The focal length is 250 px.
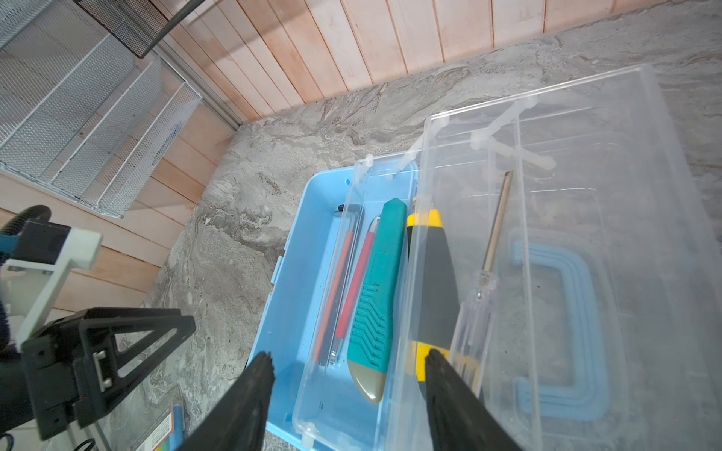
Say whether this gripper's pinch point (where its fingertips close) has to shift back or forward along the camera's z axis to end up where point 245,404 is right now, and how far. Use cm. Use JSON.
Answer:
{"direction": "back", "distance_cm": 2.5}

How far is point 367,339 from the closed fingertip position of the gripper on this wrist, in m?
0.107

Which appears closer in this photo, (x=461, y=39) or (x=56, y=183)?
(x=461, y=39)

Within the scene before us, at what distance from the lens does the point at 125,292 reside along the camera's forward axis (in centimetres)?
62.3

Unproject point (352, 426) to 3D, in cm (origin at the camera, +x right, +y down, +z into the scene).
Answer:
(0.9, 19.1, 25.1)

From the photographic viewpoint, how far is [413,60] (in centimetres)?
47.7

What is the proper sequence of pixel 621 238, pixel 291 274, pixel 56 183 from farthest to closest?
pixel 56 183
pixel 291 274
pixel 621 238

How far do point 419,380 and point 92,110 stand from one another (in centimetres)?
76.2

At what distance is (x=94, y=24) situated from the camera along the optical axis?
1.761 feet

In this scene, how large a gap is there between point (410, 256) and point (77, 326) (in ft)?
0.783

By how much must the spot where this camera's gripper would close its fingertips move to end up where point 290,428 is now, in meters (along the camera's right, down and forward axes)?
(-0.044, 0.118, 0.124)

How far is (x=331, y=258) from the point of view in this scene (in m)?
0.361

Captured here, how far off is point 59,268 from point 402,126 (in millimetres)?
423

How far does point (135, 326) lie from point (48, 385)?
52 mm

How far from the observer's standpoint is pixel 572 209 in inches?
9.48

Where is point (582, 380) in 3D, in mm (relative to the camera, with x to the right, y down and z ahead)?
(180, 112, 189)

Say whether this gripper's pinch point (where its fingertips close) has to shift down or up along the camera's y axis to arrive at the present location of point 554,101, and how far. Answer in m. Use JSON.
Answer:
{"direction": "up", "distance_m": 0.125}

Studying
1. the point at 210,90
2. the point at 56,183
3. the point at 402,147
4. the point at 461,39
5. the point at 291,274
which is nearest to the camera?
the point at 291,274

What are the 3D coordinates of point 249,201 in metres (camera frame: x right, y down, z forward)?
(-0.204, -0.040, 0.546)

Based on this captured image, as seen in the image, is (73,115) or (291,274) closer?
(291,274)

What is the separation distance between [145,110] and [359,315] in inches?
27.91

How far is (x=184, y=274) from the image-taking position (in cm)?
54.6

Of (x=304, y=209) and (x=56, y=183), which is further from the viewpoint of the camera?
(x=56, y=183)

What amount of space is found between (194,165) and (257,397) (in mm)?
801

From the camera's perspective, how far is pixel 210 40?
0.591m

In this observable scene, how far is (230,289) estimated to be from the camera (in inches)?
17.55

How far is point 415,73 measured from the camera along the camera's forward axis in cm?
49.5
